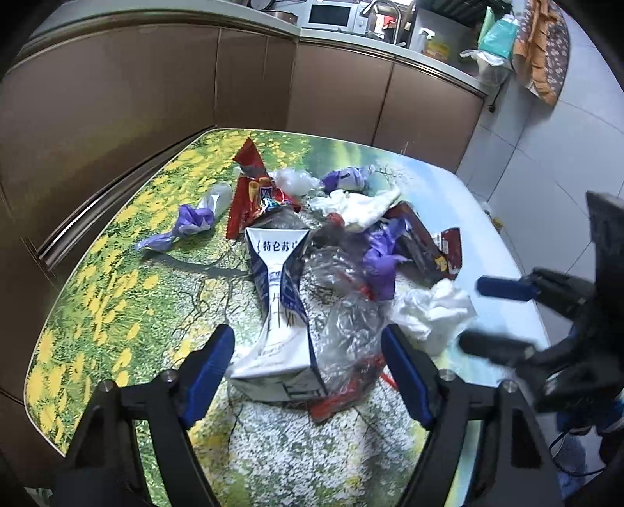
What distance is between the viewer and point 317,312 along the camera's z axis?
0.614 ft

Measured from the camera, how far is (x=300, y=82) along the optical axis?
90.7 cm

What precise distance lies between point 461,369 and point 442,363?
23 mm

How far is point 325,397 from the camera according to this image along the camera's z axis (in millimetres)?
122

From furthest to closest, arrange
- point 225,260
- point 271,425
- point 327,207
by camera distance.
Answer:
point 327,207, point 225,260, point 271,425

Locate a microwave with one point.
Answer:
(335, 15)

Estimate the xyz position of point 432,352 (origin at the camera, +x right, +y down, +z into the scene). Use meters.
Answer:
(0.102, 0.074, 0.168)

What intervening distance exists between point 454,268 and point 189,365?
238mm

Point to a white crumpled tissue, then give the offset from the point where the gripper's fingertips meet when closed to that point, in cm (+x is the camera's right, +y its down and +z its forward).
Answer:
[433, 312], offset (8.7, 0.0, 1.7)

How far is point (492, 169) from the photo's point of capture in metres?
0.758

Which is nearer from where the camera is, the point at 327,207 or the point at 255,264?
the point at 255,264

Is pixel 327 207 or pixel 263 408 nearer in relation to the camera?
pixel 263 408

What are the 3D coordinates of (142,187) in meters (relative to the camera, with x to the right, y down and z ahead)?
(-0.243, -0.109, 0.276)

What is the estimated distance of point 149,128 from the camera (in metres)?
0.355

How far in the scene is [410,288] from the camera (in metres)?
0.218

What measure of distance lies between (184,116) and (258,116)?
1.395 ft

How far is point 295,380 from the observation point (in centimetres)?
10.8

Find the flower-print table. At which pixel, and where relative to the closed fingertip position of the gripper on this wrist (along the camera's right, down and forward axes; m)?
(116, 281), offset (-0.181, -0.017, 0.042)

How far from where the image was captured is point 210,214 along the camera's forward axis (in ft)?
0.710

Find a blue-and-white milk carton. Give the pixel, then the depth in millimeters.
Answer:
(279, 307), 145 millimeters

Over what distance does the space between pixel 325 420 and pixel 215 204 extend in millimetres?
225
